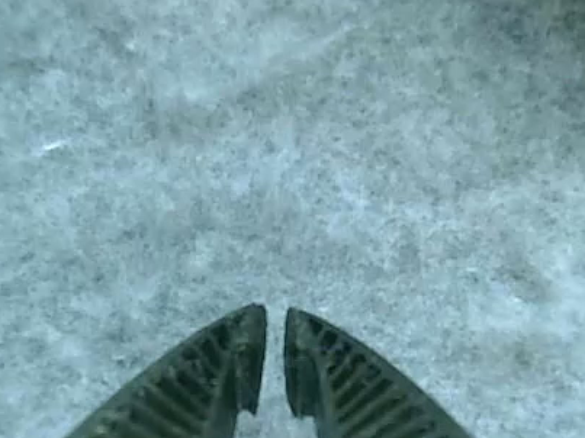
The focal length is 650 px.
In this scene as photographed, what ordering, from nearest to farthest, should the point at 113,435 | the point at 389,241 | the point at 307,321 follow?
the point at 113,435 → the point at 307,321 → the point at 389,241

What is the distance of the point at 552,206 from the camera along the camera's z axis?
0.14 metres

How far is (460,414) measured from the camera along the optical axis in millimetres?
134

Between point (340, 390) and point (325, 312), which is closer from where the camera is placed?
point (340, 390)

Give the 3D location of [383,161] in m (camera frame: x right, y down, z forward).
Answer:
(0.020, -0.012, 0.140)

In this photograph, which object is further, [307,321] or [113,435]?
[307,321]

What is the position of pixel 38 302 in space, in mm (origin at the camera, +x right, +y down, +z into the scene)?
(-52, 17, 137)

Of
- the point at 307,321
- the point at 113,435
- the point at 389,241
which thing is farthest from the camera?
the point at 389,241

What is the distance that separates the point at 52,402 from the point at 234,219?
5.1 centimetres

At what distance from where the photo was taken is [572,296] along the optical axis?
13.6 cm

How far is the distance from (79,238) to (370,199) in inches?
2.43

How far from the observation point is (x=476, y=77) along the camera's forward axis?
0.468 ft

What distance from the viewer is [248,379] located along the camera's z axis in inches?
4.39

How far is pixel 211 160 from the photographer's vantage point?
141 mm

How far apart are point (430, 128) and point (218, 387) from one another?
0.242 feet

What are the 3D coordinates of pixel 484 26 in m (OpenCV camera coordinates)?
(0.043, -0.043, 0.144)

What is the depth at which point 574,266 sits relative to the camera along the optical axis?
0.14 metres

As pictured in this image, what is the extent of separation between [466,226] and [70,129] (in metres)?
0.09

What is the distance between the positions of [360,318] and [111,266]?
5.3cm

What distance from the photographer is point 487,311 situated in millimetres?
136

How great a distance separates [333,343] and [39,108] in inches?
3.21

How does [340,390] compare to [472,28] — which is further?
[472,28]

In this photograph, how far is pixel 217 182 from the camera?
14.0 cm
